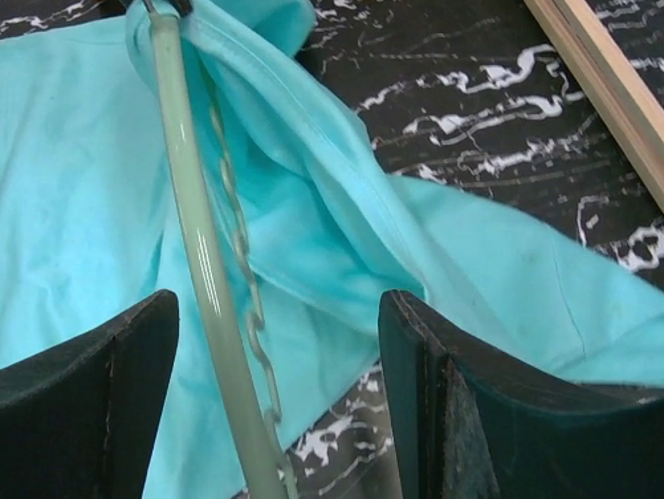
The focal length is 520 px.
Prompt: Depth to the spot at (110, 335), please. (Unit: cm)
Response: 10.3 cm

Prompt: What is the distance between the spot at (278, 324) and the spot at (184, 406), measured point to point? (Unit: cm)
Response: 7.6 cm

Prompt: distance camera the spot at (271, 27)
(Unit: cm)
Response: 34.1 cm

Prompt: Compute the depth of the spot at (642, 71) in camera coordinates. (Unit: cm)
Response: 41.2 cm

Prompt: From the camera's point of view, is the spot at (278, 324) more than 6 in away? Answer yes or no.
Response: yes

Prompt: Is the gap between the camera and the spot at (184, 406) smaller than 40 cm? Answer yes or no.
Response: yes

